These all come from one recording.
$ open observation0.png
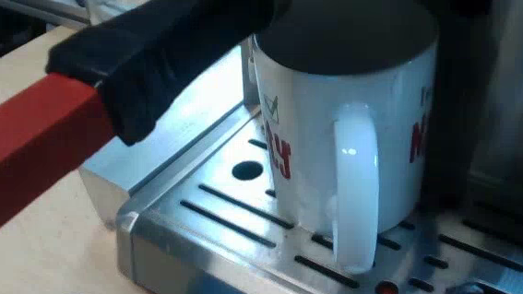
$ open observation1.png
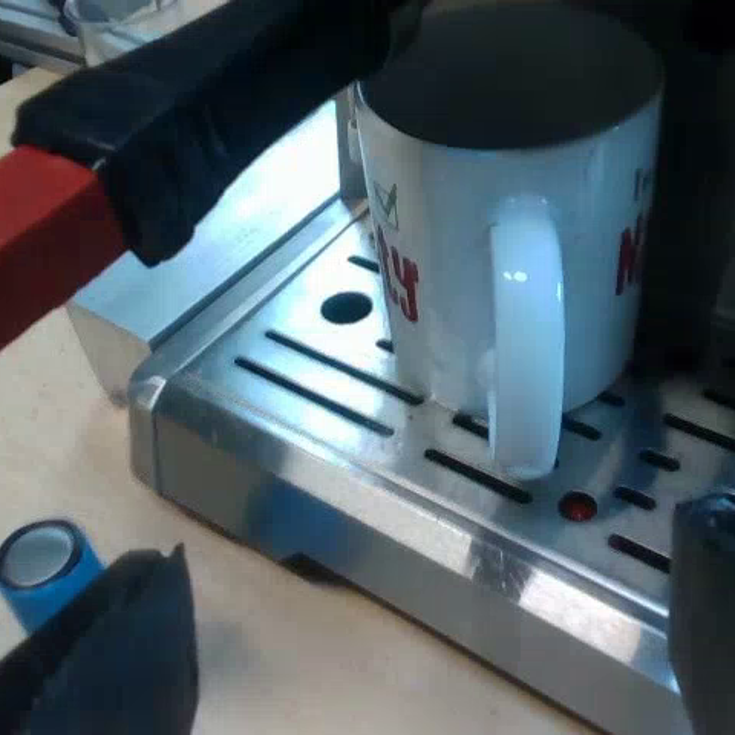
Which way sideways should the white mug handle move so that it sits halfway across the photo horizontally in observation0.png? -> Left.
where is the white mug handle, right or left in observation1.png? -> Right.
